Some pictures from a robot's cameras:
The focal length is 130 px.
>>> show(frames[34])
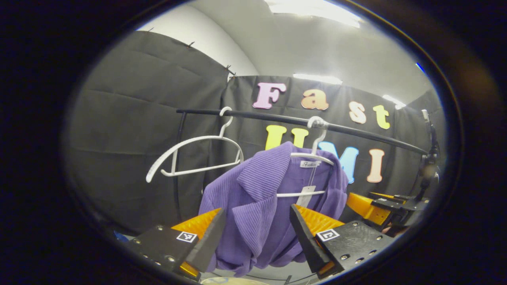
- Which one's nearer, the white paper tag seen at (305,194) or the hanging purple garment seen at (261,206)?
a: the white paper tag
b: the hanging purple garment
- b
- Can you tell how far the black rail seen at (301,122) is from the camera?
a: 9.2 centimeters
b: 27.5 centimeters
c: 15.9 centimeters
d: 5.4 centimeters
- b
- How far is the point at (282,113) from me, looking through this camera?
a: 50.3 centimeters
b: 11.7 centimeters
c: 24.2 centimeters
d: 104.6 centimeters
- d
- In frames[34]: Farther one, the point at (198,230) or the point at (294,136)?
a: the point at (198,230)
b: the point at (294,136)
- b
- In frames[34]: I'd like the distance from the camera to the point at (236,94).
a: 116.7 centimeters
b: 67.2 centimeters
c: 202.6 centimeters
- a
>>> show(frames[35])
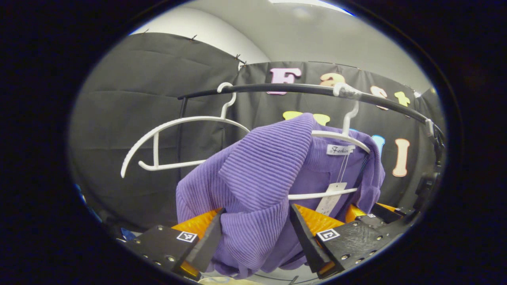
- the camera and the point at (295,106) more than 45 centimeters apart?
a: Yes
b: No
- a
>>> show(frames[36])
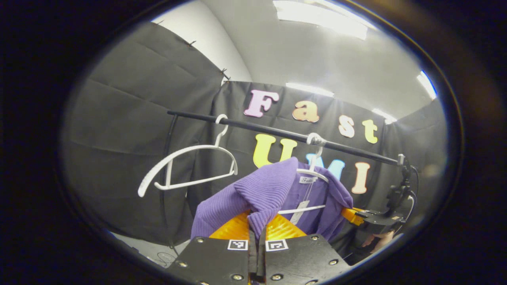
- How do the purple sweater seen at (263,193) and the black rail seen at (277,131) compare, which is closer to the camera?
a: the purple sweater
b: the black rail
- a
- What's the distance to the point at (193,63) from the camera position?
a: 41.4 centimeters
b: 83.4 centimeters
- b
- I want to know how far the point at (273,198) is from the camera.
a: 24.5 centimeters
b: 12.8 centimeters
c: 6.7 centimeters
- b
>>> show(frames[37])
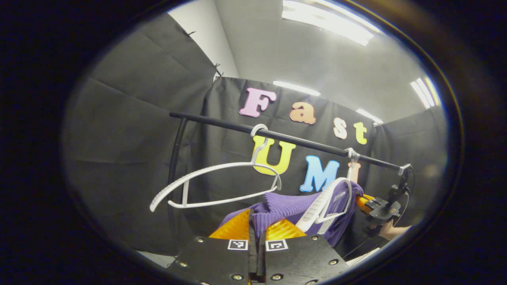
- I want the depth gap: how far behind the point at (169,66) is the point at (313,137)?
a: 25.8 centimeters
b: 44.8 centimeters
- b
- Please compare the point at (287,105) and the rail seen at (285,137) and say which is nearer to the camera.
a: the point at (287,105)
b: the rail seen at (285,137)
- b
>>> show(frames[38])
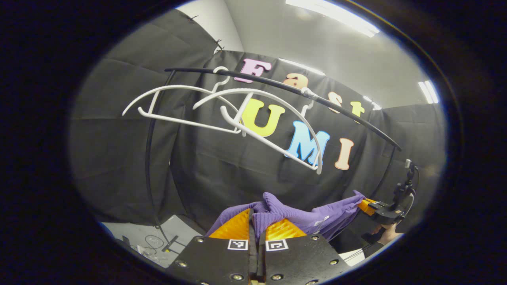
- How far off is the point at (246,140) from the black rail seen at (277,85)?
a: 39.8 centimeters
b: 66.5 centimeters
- b
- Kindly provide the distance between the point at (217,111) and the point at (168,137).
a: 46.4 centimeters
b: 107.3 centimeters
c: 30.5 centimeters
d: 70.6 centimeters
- a
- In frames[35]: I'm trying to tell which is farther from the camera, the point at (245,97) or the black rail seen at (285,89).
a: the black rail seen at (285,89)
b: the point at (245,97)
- b
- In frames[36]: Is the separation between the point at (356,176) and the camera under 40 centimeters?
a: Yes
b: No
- b
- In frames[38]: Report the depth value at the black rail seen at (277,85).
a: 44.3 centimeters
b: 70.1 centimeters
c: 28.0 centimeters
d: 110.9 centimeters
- c
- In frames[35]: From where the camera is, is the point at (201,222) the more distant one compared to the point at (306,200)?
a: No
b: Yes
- a
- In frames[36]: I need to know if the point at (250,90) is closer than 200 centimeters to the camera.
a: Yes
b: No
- a
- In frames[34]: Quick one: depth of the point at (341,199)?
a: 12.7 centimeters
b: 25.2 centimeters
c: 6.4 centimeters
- b
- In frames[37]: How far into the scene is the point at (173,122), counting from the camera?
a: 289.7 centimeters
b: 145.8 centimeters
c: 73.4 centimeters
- c
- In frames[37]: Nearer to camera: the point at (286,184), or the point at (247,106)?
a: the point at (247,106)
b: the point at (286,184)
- b
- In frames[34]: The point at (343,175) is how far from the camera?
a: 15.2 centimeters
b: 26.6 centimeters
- b
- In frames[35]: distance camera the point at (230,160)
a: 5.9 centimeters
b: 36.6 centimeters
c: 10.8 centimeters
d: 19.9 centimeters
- c
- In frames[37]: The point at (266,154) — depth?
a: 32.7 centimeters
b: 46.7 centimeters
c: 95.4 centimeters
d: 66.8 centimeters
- c
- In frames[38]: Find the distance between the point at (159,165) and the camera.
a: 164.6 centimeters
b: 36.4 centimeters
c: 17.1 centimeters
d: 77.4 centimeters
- d
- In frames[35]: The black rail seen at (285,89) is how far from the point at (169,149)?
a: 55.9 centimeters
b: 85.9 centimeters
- b
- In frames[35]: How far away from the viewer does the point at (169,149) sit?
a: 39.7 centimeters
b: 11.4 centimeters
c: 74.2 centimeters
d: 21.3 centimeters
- c
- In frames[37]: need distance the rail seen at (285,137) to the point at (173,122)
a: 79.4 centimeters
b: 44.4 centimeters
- a
